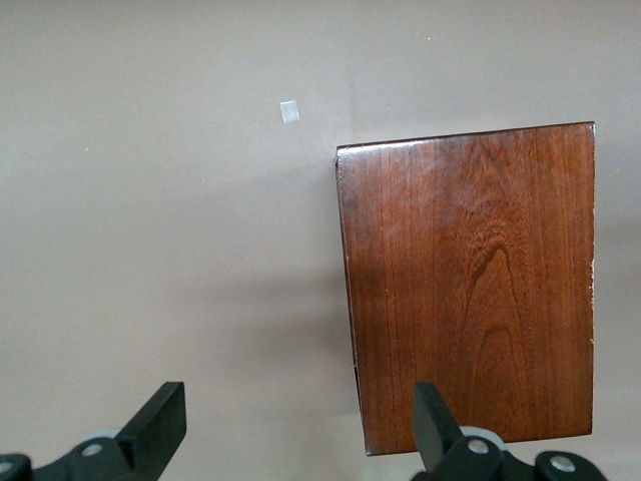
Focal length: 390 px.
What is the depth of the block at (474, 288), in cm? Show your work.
Actual size: about 25.7 cm
Opposite edges: (349, 300), (592, 278)
Size in pixels = sqrt((592 - 349)^2 + (300 - 278)^2) = 244 px
Depth = focal length * actual size / size in pixels = 390 * 25.7 / 244 = 41.1 cm
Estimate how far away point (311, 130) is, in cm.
58.2
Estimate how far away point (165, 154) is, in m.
0.587
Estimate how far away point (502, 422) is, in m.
0.430
